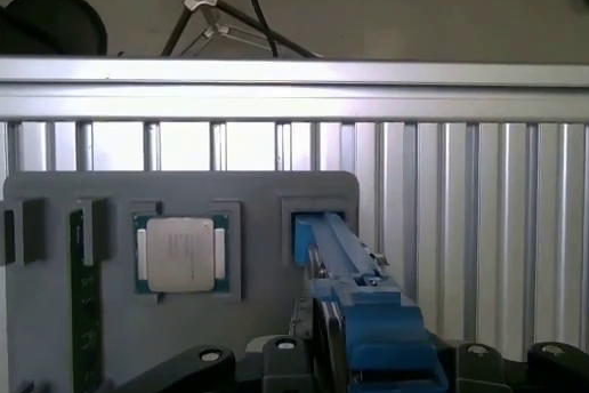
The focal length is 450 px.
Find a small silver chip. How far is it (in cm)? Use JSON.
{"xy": [180, 255], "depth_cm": 25.2}
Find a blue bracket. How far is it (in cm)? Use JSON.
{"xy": [389, 344], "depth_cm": 10.6}
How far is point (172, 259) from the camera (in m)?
0.25
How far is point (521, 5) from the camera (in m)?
1.14
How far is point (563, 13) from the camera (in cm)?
114.5
